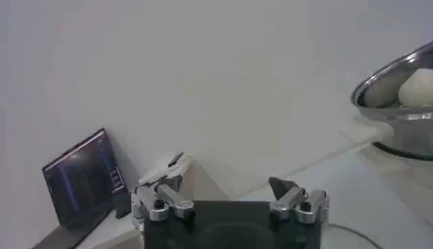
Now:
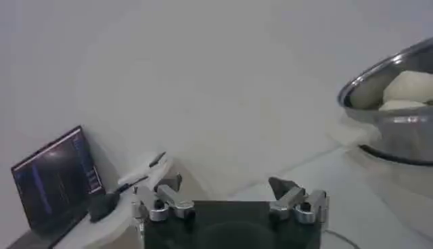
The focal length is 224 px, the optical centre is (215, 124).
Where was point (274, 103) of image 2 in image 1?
[288, 103]
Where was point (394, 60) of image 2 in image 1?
[408, 59]
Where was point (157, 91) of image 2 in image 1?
[175, 94]
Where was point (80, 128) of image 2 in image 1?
[103, 131]
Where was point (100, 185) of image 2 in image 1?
[122, 184]
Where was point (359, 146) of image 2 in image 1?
[373, 143]
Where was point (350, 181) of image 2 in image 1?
[366, 180]
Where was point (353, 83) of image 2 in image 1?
[366, 82]
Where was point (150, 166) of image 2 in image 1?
[169, 166]
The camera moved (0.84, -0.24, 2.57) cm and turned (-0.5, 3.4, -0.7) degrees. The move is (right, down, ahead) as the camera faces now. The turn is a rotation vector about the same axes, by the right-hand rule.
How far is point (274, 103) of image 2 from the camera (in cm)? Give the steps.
In image 1: (288, 103)
Lens distortion: small
Corrected for the turn = (288, 103) rotated by (0.5, -3.4, 0.7) degrees = (274, 102)
Disparity in y = 102 − 103 = -1 px, too small to triangulate
Estimated depth ≈ 65.1 cm
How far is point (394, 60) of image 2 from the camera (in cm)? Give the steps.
In image 1: (408, 59)
Lens distortion: small
Corrected for the turn = (408, 59) rotated by (0.5, -3.4, 0.7) degrees = (387, 62)
Disparity in x = 387 − 394 = -7 px, too small to triangulate
Estimated depth ≈ 40.7 cm
